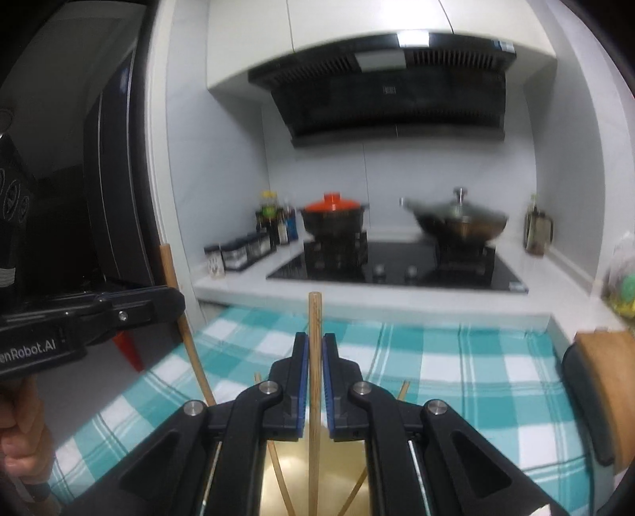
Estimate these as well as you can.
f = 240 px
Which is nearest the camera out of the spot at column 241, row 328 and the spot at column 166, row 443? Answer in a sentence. Checking the spot at column 241, row 328 against the spot at column 166, row 443, the one with less depth is the spot at column 166, row 443.
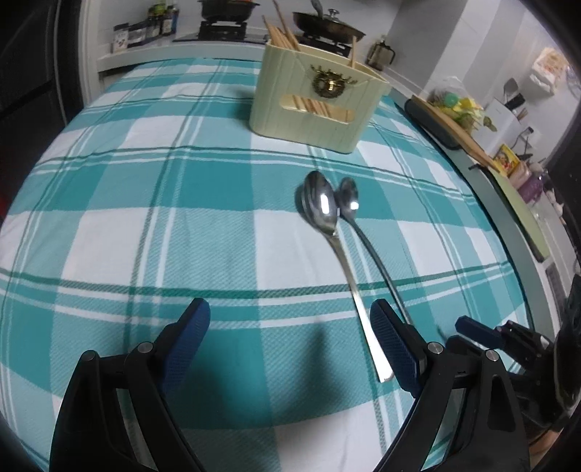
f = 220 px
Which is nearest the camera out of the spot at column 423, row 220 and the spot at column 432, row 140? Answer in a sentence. Checking the spot at column 423, row 220 against the spot at column 432, row 140, the one with less depth is the spot at column 423, row 220.
